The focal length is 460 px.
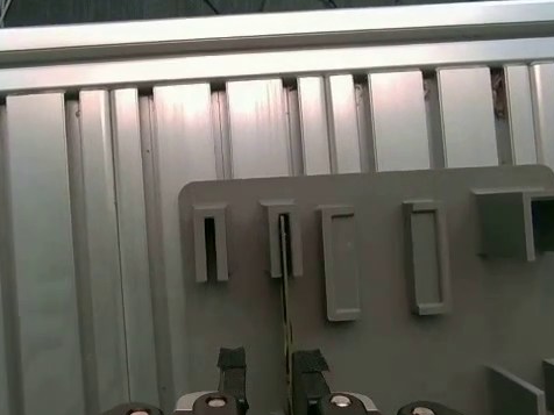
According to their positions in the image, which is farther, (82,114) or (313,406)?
(82,114)

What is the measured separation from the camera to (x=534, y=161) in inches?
10.68

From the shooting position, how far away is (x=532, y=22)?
0.889 feet

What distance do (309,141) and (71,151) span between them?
131mm

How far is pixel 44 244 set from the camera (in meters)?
0.240

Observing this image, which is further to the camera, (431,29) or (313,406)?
(431,29)

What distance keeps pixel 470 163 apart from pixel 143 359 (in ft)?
0.691

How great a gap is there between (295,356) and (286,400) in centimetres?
10.6

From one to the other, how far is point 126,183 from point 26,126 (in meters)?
0.063

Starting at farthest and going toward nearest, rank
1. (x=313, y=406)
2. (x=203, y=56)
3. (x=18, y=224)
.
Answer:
(x=203, y=56)
(x=18, y=224)
(x=313, y=406)

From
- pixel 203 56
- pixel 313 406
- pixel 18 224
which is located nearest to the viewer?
pixel 313 406

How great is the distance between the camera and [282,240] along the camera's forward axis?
0.226 metres

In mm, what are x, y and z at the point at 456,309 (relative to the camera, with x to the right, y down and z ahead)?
(96, 55, 257)

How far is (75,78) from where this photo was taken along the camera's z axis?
24.1 cm

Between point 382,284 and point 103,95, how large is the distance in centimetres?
18.2

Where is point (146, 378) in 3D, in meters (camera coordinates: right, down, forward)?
(-0.071, 0.092, 0.246)

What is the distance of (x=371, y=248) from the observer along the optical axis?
251 millimetres

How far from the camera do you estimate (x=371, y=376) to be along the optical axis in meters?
0.252

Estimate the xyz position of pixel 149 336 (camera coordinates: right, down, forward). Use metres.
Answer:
(-0.069, 0.070, 0.246)

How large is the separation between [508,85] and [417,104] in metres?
0.055

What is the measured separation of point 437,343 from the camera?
25.6 centimetres

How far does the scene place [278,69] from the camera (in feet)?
0.835

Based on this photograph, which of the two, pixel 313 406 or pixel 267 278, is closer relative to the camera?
pixel 313 406
